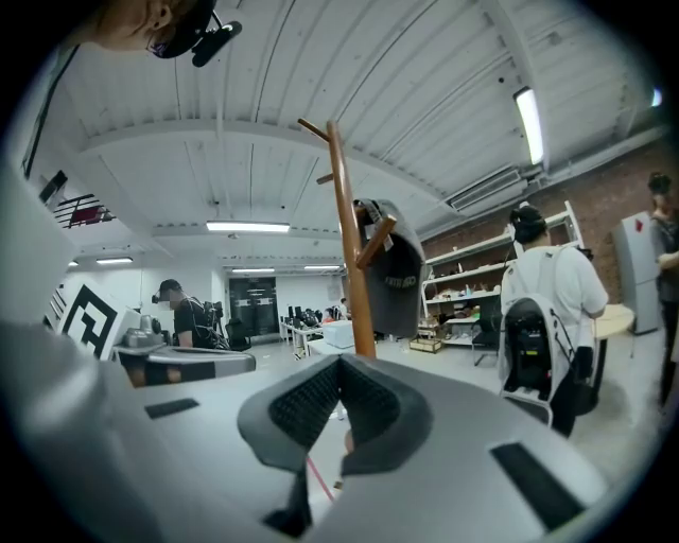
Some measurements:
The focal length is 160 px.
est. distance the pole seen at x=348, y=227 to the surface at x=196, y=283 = 14.2 ft
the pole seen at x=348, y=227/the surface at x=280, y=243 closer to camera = The pole seen at x=348, y=227
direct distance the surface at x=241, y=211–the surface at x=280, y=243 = 4.6 ft
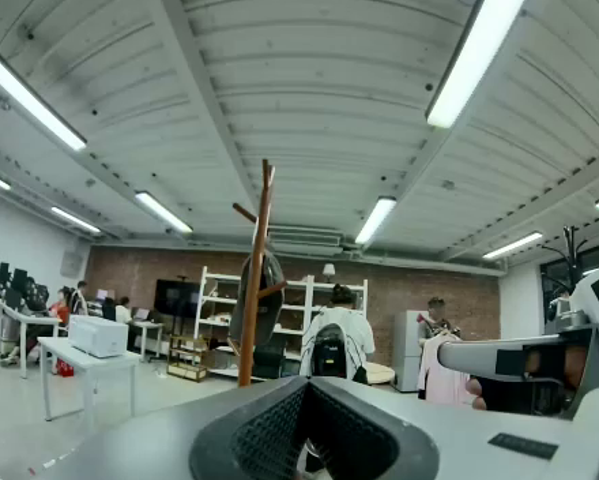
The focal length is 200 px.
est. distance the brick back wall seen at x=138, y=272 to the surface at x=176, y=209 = 6.9 ft
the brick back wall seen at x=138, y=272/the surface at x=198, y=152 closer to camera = The surface at x=198, y=152
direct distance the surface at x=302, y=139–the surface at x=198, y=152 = 3.8 ft
